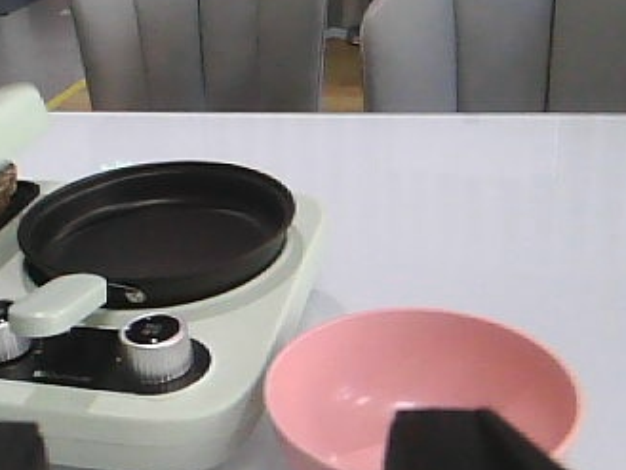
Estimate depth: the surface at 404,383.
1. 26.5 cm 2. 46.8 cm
2.
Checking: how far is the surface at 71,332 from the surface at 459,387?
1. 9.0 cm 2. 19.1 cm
2.
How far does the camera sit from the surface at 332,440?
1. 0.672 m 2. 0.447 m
2.
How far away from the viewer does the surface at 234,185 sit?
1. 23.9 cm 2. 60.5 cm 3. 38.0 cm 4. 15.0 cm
2.
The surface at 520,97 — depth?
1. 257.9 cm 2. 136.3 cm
2.
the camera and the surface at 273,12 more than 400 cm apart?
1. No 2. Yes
1.
